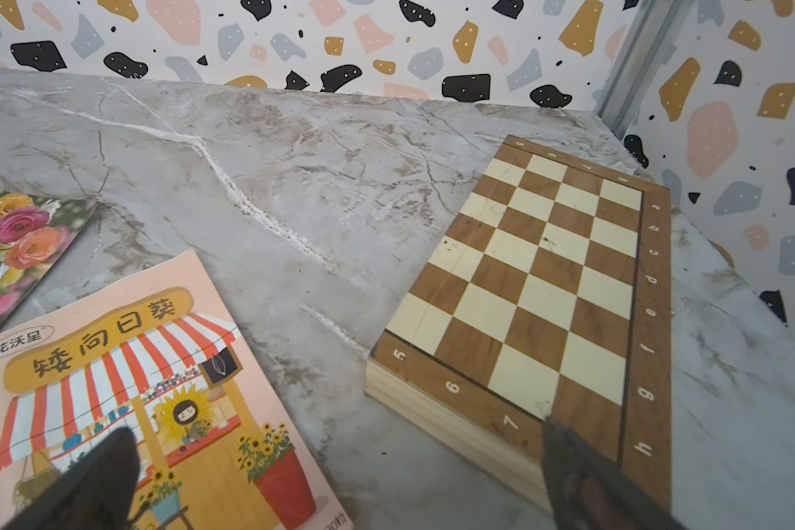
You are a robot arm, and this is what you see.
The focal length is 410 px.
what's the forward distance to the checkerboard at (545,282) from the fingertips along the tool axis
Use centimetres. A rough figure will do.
The checkerboard at (545,282) is 13cm ahead.
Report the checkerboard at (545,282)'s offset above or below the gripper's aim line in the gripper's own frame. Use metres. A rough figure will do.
Move 0.05m down.
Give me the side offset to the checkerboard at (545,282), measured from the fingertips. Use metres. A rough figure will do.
That's 0.11m right.
